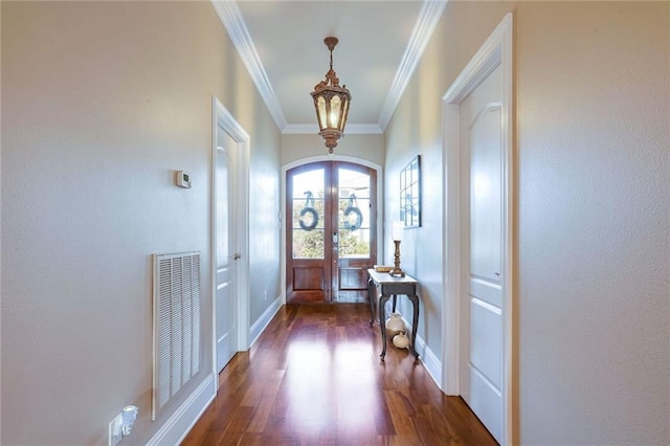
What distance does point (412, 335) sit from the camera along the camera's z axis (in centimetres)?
333

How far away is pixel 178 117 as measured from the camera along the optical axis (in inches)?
79.3

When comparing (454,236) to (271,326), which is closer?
(454,236)

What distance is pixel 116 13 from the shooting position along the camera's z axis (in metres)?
1.42

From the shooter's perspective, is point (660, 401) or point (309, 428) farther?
point (309, 428)

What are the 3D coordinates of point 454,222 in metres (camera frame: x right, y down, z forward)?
(0.83, 0.00, 2.52)

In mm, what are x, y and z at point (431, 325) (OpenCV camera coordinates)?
(789, 832, 2977)

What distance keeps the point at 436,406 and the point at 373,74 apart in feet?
10.7

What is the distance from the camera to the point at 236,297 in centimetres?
338

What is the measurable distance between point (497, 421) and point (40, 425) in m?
1.98

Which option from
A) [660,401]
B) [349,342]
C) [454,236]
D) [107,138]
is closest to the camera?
[660,401]

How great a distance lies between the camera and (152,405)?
1.72 meters

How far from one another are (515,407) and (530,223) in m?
0.83

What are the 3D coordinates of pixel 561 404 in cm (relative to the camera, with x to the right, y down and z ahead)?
(80, 64, 129)

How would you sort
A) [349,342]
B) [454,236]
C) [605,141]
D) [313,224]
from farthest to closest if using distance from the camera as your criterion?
[313,224] → [349,342] → [454,236] → [605,141]

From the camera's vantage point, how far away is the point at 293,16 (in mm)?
2877

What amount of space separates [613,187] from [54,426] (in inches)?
71.9

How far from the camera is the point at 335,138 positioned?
2963 millimetres

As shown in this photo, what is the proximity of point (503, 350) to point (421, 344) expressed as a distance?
1664mm

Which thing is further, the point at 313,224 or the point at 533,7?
the point at 313,224

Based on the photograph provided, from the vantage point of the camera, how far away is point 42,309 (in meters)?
1.09

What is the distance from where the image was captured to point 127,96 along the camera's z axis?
4.94ft

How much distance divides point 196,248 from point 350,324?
9.17 feet
